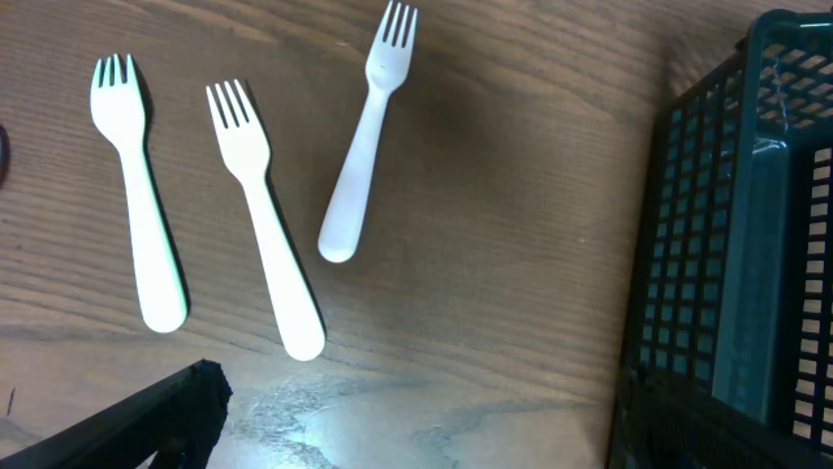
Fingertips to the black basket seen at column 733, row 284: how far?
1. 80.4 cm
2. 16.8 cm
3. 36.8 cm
2.
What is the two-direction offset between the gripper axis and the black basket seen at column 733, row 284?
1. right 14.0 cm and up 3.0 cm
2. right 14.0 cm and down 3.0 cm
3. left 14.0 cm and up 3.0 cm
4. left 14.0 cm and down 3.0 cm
2.
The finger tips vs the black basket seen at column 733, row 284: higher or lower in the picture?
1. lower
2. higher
1.
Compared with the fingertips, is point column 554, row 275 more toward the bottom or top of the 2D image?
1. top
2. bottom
1.
